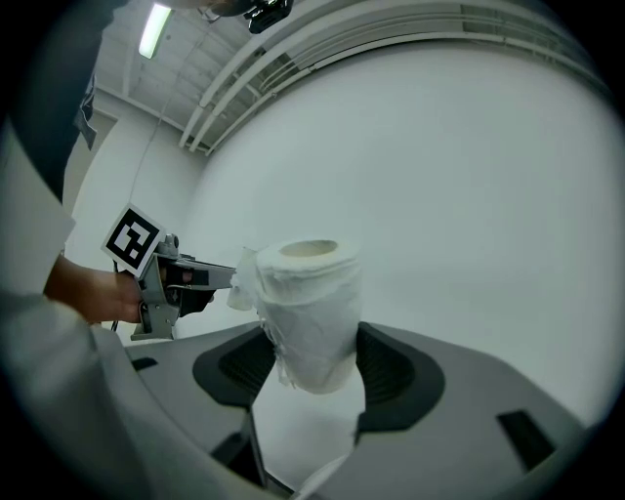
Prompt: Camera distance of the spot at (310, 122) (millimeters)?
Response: 541 millimeters.

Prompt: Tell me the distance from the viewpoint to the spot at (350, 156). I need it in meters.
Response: 0.387 meters.

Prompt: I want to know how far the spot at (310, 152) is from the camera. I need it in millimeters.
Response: 484 millimeters.

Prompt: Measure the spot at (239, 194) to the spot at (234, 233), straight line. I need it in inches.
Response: 9.3 inches.

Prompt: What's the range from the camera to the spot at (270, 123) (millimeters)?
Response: 782 millimeters.

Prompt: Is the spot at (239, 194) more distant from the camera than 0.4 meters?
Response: Yes.

